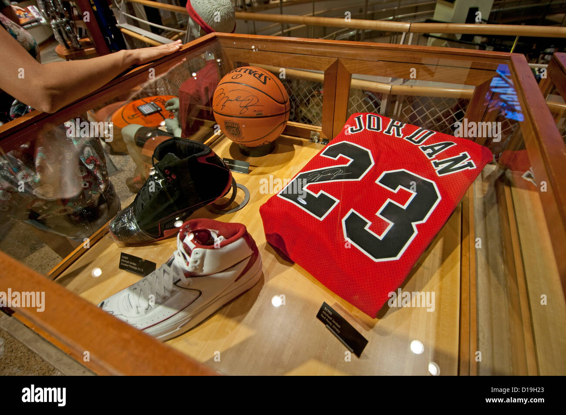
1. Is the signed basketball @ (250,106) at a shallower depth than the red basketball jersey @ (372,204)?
No
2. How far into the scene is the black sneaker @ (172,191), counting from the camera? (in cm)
68.9 cm
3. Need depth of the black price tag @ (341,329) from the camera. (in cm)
57.7 cm
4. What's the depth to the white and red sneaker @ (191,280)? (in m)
0.555 m
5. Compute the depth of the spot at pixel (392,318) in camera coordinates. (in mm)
603 mm
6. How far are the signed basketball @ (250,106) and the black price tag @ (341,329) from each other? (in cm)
56.4 cm
